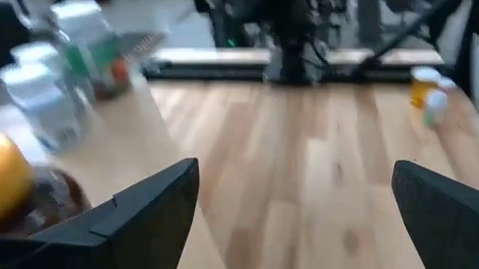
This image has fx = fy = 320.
Longest side of the white bottle at [40, 100] — how long? (in cm)

Approximately 9.3 centimeters.

How far is the white bottle at [40, 100] from where the picture was taken? (in cm)

32.0 centimeters.

